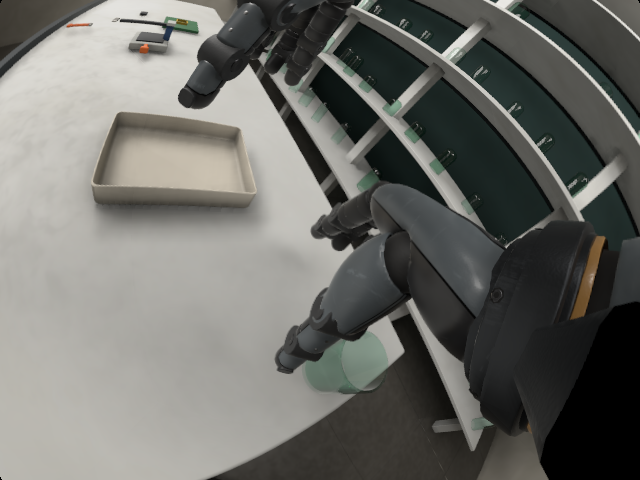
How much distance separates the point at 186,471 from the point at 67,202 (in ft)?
0.845

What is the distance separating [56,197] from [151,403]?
212 mm

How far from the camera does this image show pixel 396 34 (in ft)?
3.443

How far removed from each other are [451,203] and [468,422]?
1.208 metres

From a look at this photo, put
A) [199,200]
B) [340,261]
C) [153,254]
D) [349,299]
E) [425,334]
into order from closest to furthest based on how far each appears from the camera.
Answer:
[349,299] → [153,254] → [199,200] → [340,261] → [425,334]

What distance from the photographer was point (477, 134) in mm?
1768

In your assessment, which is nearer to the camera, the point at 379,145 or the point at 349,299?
the point at 349,299

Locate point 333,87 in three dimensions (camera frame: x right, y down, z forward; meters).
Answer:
(0.194, -2.190, 2.967)

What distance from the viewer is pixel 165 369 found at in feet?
0.454

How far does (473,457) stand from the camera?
1190mm

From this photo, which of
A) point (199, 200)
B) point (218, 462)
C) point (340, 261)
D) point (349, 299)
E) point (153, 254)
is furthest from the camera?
point (340, 261)

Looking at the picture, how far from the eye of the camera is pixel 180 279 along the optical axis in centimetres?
18.5

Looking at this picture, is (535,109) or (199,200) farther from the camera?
(535,109)

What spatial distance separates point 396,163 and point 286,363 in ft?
8.700

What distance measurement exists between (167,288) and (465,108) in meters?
2.604

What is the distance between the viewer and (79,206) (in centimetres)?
14.6

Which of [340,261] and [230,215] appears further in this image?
[340,261]

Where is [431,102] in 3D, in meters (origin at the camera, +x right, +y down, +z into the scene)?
(1.167, -1.439, 2.040)

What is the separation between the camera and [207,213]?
0.777ft

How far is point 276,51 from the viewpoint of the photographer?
0.162m

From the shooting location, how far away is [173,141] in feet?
0.827

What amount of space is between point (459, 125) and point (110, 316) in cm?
260.1

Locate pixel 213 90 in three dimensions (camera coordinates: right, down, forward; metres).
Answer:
(-0.049, -0.069, 0.089)
